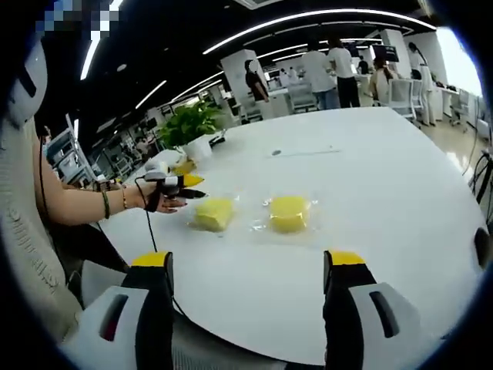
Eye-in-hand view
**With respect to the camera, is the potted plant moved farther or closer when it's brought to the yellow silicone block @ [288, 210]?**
closer

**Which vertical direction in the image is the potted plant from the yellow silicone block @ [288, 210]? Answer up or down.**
up

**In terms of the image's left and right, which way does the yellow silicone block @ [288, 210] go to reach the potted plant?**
left

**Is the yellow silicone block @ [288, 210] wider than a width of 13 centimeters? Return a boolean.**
false

